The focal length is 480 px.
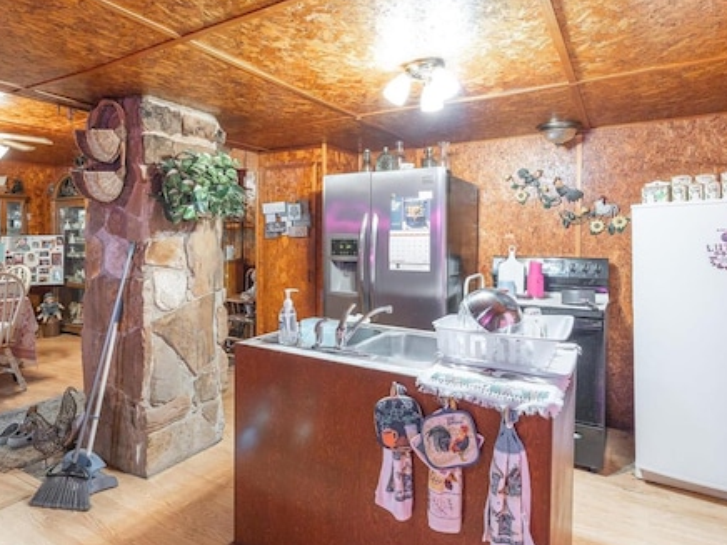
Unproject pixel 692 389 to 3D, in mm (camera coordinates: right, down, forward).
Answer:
(1625, 579, 2440)

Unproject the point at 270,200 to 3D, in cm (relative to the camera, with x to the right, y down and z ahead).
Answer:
(-79, -60, 407)

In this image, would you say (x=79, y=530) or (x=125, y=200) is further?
(x=125, y=200)

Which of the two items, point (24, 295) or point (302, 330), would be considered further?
point (24, 295)

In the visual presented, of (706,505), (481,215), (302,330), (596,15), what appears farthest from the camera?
(481,215)

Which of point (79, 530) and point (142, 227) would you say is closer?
point (79, 530)

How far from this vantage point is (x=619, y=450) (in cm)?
299

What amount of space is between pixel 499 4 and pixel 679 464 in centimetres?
234

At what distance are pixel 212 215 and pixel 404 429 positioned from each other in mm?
1800

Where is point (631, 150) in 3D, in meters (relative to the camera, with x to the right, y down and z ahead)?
(1.72, -0.78, 3.18)

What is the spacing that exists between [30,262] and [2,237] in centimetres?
41

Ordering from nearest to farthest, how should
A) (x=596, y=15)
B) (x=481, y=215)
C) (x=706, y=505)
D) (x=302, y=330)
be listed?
(x=596, y=15) → (x=302, y=330) → (x=706, y=505) → (x=481, y=215)

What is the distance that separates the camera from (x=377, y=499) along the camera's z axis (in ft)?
5.06

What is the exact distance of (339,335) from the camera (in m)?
1.81

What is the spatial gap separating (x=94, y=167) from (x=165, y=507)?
174cm

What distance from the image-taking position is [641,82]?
92.7 inches

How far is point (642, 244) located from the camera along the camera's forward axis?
2.58 meters

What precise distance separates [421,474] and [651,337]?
5.61 feet

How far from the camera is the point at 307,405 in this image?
1.72 meters

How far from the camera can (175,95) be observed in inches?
98.0

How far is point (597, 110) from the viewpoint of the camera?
2.85 m

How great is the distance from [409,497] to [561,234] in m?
2.46

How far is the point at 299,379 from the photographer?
1.73 metres
